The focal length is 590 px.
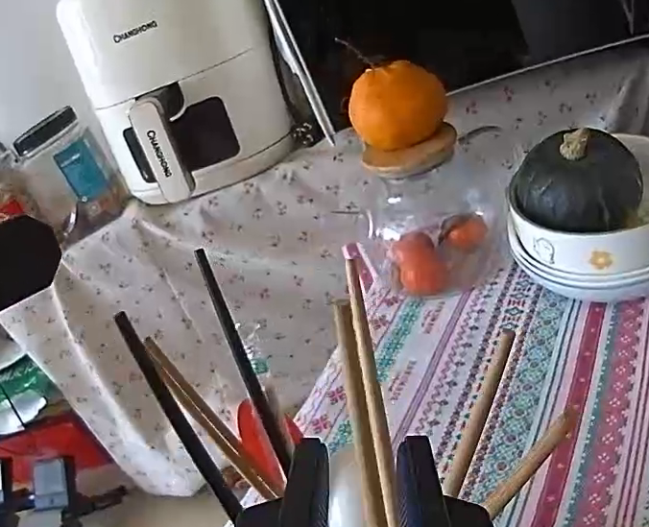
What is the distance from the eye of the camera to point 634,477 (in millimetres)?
296

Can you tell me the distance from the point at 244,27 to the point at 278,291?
1.047 ft

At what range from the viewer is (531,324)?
43.2 cm

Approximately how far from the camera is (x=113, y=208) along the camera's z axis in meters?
0.721

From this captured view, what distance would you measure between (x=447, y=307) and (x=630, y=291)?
155 mm

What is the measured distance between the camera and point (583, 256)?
1.270 feet

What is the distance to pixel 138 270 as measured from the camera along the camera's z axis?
71.1cm

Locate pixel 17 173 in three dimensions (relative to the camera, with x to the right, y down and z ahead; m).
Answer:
(-0.395, -0.121, 0.684)

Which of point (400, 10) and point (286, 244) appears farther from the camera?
point (286, 244)

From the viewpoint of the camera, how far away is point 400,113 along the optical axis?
450mm

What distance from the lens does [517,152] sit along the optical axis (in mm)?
537

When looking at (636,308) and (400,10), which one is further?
(400,10)

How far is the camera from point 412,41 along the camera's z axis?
53.7cm

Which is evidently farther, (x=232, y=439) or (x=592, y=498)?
(x=592, y=498)

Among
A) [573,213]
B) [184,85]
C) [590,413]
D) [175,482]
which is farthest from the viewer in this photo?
[175,482]

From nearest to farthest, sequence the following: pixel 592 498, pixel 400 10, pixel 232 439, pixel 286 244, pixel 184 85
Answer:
pixel 232 439 < pixel 592 498 < pixel 400 10 < pixel 184 85 < pixel 286 244

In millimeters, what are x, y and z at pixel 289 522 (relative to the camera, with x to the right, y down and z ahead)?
(-6, 41, 88)

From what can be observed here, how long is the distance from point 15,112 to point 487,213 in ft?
2.524

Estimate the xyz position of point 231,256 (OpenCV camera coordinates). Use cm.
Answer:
(-11.1, -0.8, 70.2)

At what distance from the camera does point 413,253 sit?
20.16 inches

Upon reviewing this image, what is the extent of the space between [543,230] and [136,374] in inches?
22.01

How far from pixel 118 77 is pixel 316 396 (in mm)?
409

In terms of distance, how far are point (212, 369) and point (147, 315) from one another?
11.3cm
